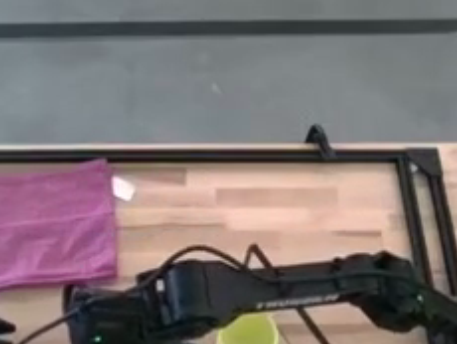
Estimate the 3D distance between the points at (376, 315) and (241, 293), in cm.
16.5
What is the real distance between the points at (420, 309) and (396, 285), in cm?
3.6
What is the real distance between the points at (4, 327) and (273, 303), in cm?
34.3
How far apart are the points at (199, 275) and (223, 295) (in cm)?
3.2
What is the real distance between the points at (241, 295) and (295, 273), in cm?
6.5
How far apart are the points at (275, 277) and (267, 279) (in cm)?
0.9
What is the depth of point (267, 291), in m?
0.661
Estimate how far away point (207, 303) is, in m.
0.644
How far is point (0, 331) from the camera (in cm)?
80.5
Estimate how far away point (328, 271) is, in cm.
67.3
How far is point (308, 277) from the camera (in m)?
0.669
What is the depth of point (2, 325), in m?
0.800
